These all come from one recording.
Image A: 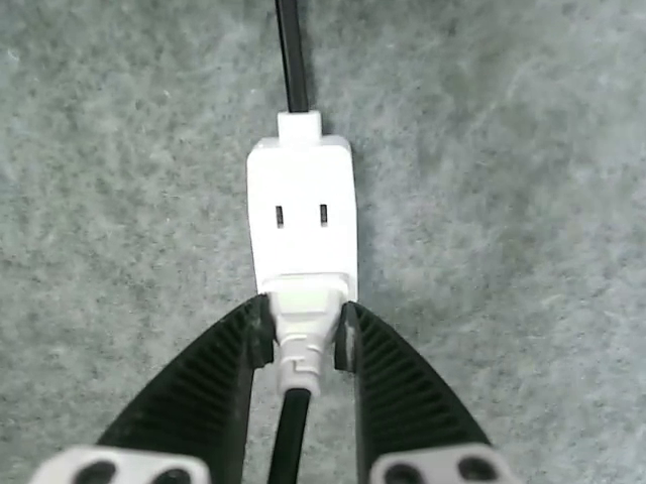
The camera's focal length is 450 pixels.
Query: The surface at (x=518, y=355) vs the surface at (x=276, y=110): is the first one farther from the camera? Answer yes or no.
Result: Yes
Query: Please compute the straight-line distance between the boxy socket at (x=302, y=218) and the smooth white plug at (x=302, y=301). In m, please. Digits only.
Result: 0.023
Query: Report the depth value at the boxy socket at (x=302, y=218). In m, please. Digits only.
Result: 0.126
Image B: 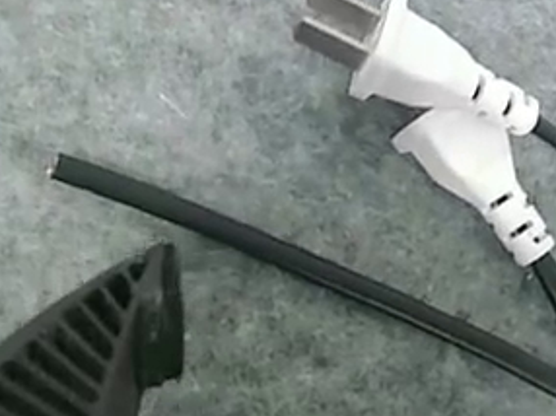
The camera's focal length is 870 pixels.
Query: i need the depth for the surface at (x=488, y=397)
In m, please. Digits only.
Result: 0.171
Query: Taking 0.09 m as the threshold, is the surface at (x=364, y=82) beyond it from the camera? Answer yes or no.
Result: Yes
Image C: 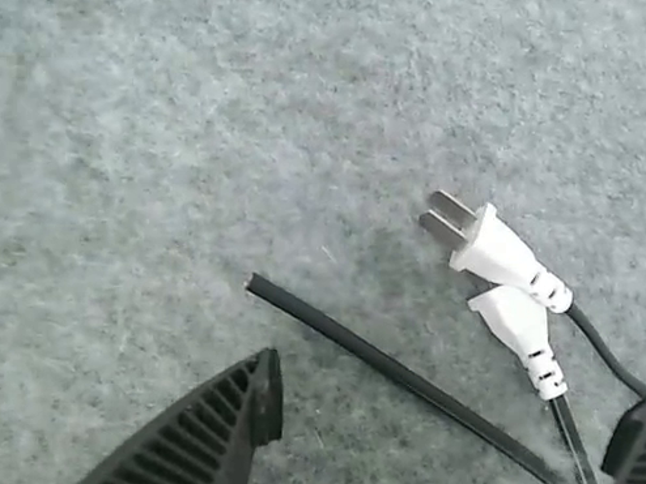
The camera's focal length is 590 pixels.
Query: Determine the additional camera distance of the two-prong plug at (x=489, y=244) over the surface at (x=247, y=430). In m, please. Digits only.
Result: 0.052
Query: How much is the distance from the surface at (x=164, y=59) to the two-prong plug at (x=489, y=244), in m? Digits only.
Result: 0.109
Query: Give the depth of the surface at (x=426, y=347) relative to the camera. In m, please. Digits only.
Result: 0.169
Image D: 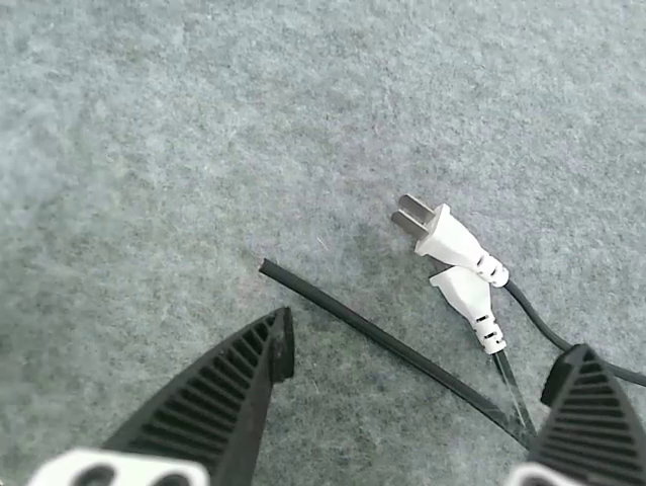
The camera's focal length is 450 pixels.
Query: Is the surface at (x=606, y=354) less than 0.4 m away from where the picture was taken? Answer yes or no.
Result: Yes
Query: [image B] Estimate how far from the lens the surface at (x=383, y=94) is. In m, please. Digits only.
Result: 0.167
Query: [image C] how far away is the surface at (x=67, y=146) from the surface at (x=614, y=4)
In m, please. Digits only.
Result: 0.223
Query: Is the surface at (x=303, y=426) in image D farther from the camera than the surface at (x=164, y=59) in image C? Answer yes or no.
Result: No
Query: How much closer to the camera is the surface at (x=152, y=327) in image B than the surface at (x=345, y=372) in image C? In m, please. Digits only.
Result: 0.041
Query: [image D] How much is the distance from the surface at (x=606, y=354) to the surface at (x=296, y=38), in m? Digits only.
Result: 0.193
